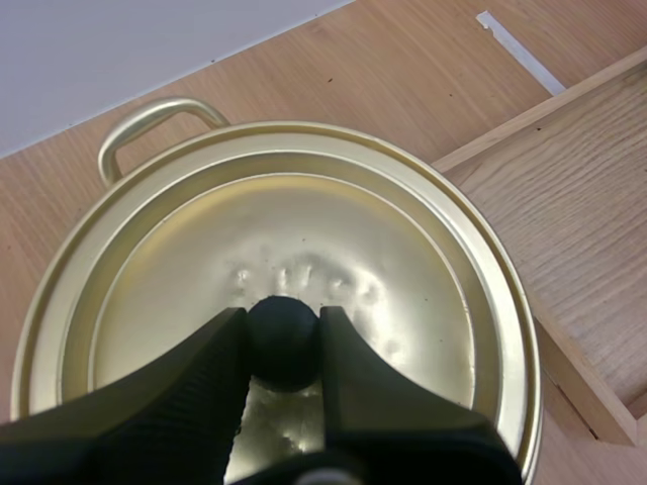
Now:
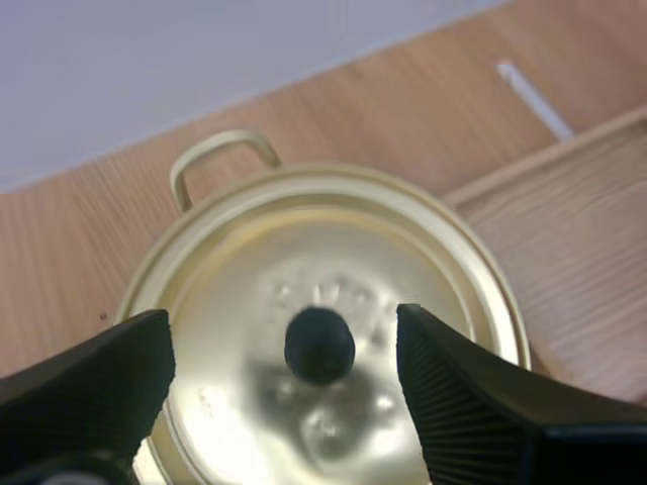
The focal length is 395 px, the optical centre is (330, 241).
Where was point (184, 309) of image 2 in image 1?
[115, 304]
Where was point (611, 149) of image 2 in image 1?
[607, 102]
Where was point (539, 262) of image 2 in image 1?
[540, 229]
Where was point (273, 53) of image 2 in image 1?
out of view
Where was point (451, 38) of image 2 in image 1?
out of view
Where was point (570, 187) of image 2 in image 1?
[568, 145]
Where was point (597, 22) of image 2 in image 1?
out of view
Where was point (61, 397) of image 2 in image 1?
on the gripper
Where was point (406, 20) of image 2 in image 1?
out of view
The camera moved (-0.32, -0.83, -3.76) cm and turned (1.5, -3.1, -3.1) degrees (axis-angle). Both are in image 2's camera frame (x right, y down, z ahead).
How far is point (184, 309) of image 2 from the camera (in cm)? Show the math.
Same point in image 1: (115, 304)
Lens distortion: small
With the camera's turn undone = (115, 304) rotated by (-1.5, 3.1, 3.1) degrees = (138, 302)
Disparity in x = 138 − 184 = -46 px
Pixels from centre = 138 − 330 = -192 px
Depth = (focal length × move right − pixels from centre × move ahead) ÷ disparity = (395 × (-0.32) − (-192) × (-3.76)) ÷ (-46) = (-126.4 − 721.92) ÷ (-46) = -848.32 ÷ (-46) = 18.4 cm
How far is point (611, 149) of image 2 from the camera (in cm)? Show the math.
Same point in image 1: (607, 102)
Lens distortion: small
With the camera's turn undone = (607, 102) rotated by (-1.5, 3.1, 3.1) degrees = (645, 124)
Disparity in x = 645 − 611 = 34 px
Pixels from centre = 645 − 330 = 315 px
Depth = (focal length × move right − pixels from centre × move ahead) ÷ disparity = (395 × (-0.32) − 315 × (-3.76)) ÷ 34 = (-126.4 − (-1184.4)) ÷ 34 = 1058 ÷ 34 = 31.1 cm
